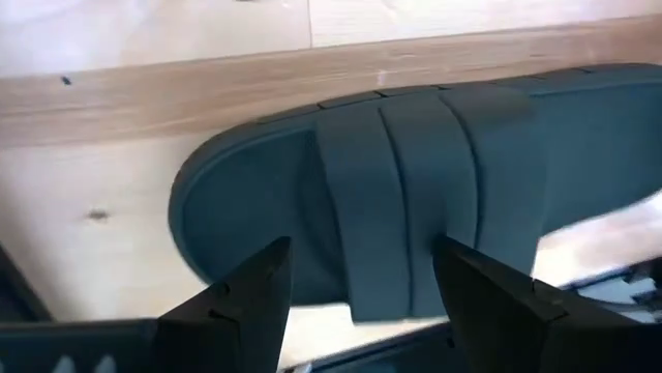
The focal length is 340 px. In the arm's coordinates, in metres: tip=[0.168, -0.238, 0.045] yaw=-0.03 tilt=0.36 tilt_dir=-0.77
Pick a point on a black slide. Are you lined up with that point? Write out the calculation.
Black slide: at (483, 162)
Going straight down, the gripper lands at: (357, 234)
Error right in the picture ≈ 0.043 m
Error up in the picture ≈ 0.022 m
Picture right, in the arm's axes = (cos(yaw), sin(yaw)) = (cos(-0.03), sin(-0.03)) = (1.000, -0.030)
Picture up, in the arm's axes = (-sin(yaw), cos(yaw)) = (0.030, 1.000)
Move = error right × picture right + error up × picture up = 0.043 × (1.000, -0.030) + 0.022 × (0.030, 1.000) = (0.044, 0.021) m
Target = tip + move = (0.168, -0.238) + (0.044, 0.021) = (0.212, -0.217) m
Distance to move = √(0.044² + 0.021²) = 0.049 m
Lined up (within 0.02 m)? 0.049 ≥ 0.02, so no
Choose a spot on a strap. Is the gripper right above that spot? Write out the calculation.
Strap: at (353, 138)
Going straight down, the gripper lands at: (357, 234)
Error right in the picture ≈ 0.003 m
Error up in the picture ≈ 0.028 m
Picture right, in the arm's axes = (cos(yaw), sin(yaw)) = (cos(-0.03), sin(-0.03)) = (1.000, -0.030)
Picture up, in the arm's axes = (-sin(yaw), cos(yaw)) = (0.030, 1.000)
Move = error right × picture right + error up × picture up = 0.003 × (1.000, -0.030) + 0.028 × (0.030, 1.000) = (0.004, 0.028) m
Target = tip + move = (0.168, -0.238) + (0.004, 0.028) = (0.172, -0.210) m
Distance to move = √(0.004² + 0.028²) = 0.028 m
Lined up (within 0.02 m)? 0.028 ≥ 0.02, so no
